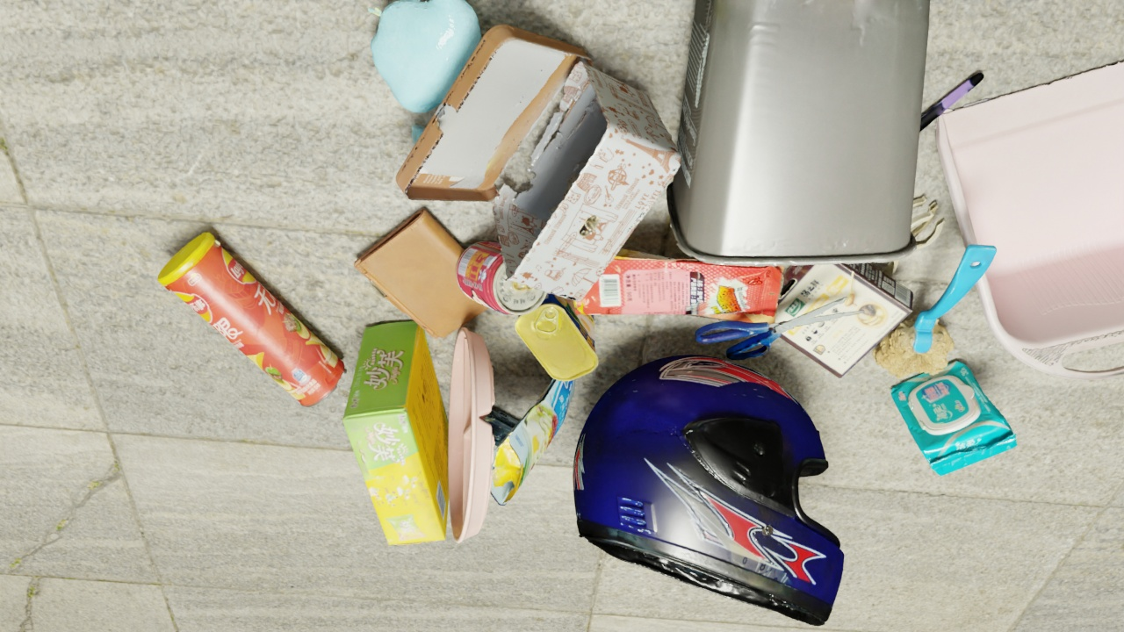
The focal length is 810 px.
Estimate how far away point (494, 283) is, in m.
0.78
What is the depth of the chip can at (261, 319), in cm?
88.5
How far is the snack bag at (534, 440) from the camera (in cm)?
89.3
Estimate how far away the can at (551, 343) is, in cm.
86.7
